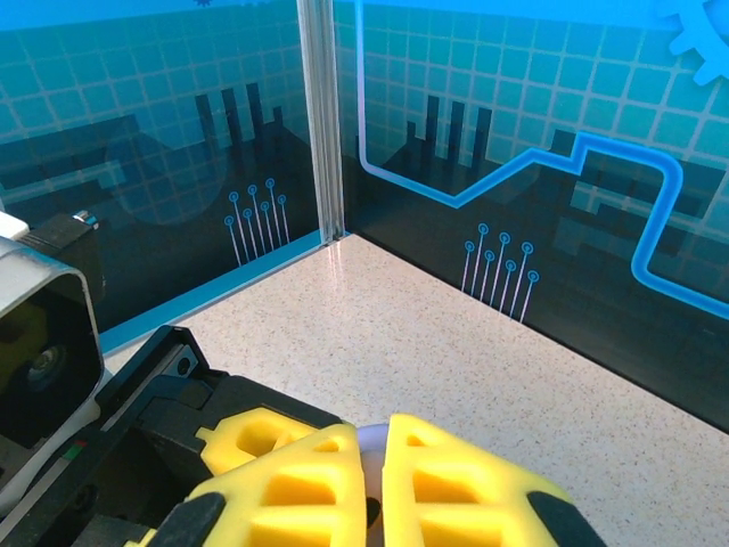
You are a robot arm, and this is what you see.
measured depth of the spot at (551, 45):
49.0 cm.
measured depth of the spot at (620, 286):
54.8 cm.
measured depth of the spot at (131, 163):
62.6 cm.
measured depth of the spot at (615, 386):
58.1 cm.
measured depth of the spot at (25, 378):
8.8 cm.
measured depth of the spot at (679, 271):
49.1 cm.
